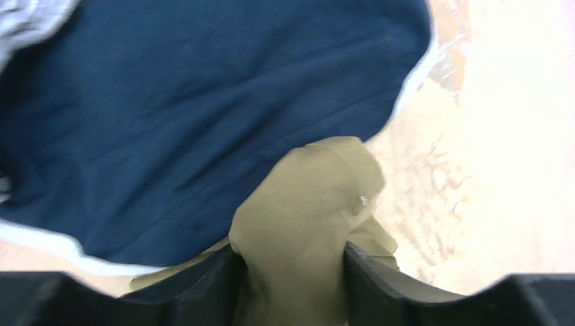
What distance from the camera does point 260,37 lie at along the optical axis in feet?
0.45

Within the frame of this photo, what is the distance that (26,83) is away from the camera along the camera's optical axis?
0.12 meters

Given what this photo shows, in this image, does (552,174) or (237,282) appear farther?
(552,174)

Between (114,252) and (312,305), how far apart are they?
9.5 cm

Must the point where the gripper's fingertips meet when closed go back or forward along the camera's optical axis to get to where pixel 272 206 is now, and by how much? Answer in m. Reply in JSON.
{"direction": "back", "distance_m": 0.018}

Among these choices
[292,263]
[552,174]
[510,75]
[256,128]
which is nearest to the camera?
[292,263]

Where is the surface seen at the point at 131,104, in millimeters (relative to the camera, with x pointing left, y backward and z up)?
(71, -129, 27)

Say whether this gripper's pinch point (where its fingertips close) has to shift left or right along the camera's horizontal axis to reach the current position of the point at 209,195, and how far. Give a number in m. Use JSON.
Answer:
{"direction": "left", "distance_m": 0.038}

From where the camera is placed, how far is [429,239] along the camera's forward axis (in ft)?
0.59

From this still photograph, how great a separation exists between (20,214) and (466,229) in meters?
0.24

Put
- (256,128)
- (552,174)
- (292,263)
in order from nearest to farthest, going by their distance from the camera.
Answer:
(292,263)
(256,128)
(552,174)

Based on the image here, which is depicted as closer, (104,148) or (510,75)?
(104,148)

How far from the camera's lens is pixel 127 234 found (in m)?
0.14

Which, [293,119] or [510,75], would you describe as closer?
[293,119]

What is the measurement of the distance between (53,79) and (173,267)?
0.10 m

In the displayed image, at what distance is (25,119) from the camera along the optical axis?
122 mm

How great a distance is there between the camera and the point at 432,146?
16.9 centimetres

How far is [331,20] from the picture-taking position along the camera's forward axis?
0.14 m

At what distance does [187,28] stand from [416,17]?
11.3 cm

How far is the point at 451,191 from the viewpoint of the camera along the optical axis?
177mm

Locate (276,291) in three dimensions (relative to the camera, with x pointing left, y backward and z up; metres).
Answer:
(0.007, -0.123, -0.052)

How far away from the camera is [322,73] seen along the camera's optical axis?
0.15m

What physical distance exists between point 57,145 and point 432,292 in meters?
0.15

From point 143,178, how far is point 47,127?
0.144 ft

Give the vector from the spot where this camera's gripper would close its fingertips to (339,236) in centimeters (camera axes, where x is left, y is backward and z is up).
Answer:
(-2.3, 1.4, 0.5)

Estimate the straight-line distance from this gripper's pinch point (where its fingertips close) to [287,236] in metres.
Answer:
0.02

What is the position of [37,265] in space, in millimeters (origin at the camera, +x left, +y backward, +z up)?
(118, -134, -45)
